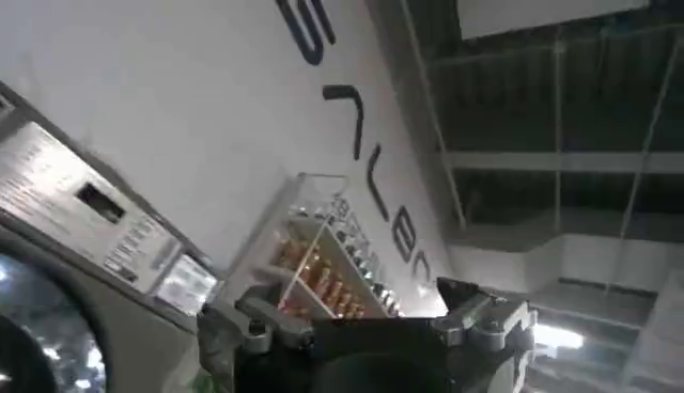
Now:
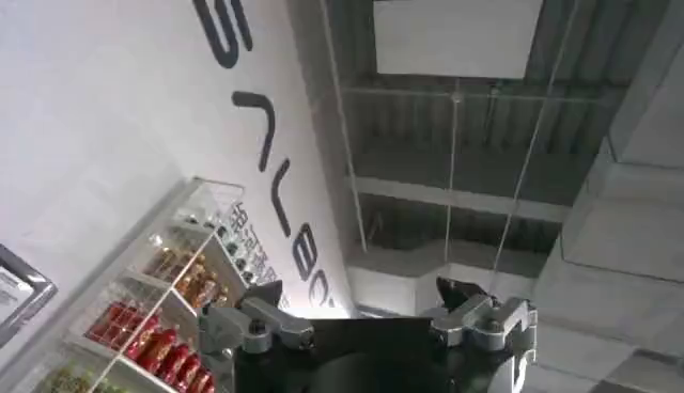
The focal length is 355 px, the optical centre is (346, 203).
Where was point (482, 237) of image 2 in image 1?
[602, 202]
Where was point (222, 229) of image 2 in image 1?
[332, 218]
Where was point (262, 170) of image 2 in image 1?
[356, 158]
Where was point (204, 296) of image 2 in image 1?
[323, 282]
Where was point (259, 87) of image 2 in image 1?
[345, 78]
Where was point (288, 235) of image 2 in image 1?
[386, 219]
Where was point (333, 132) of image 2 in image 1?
[420, 110]
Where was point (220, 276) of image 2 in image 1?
[333, 262]
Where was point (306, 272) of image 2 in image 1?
[407, 255]
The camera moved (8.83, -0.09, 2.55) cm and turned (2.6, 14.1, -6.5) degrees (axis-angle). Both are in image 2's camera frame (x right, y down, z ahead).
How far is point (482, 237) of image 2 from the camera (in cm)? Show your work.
Same point in image 1: (602, 202)
Lens distortion: small
Without the rotation = (602, 202) rotated by (-2.6, -14.1, 6.5) degrees = (486, 238)
Disparity in x = 486 - 482 = 4 px, too small to triangulate
Depth: about 534.4 cm
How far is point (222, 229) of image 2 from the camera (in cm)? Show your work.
Same point in image 1: (332, 218)
Lens distortion: small
Without the rotation = (332, 218) rotated by (-2.6, -14.1, 6.5) degrees = (239, 228)
Disparity in x = 239 - 222 = 17 px
Pixels from centre = 239 - 346 = -107 px
Depth = (focal length * move right - pixels from centre * move ahead) / disparity = (355 * 8.83 - (-107) * 2.55) / 17 = (3134.65 - (-272.85)) / 17 = 3407.5 / 17 = 200.4 cm
